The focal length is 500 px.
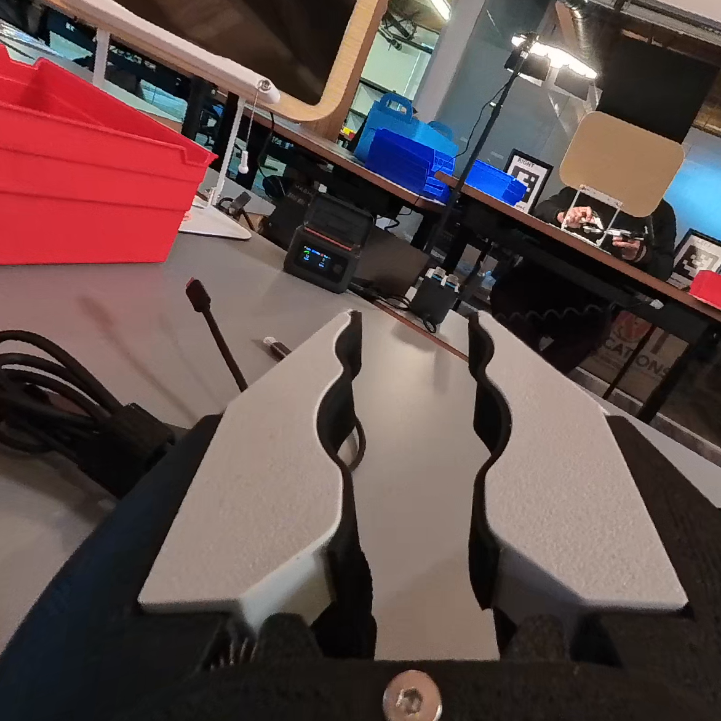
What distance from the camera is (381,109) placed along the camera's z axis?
2.231m

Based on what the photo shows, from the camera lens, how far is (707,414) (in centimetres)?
341.0

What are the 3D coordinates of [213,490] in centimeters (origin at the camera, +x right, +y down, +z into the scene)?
(-2.3, 2.1, 8.2)

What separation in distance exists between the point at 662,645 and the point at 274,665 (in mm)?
45

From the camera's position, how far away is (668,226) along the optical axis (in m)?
2.051

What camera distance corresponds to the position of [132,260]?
42.2 cm

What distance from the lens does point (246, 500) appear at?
80 mm

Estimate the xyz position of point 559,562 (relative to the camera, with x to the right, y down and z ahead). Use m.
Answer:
(0.028, 0.028, 0.065)

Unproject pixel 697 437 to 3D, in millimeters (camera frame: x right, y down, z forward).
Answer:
(2525, 567, 3417)

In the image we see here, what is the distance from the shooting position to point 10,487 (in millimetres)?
206

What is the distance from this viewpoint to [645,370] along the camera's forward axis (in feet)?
11.848

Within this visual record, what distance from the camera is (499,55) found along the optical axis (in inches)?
146.30

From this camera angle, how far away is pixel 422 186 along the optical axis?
1.927m
